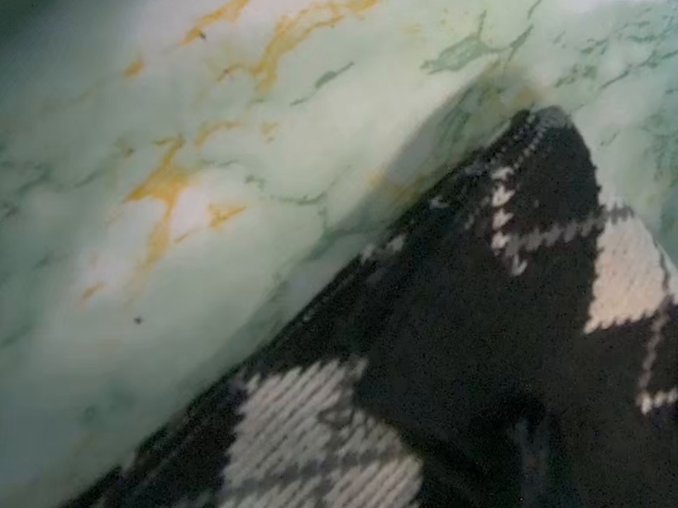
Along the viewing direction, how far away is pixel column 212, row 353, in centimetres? 11.3 centimetres
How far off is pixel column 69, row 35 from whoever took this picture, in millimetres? 105 millimetres
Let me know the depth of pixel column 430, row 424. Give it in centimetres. 9.2 centimetres
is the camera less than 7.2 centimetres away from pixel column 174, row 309 no
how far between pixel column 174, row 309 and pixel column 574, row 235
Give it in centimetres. 6.9 centimetres
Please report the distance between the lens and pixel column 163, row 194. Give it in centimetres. 10.9 centimetres
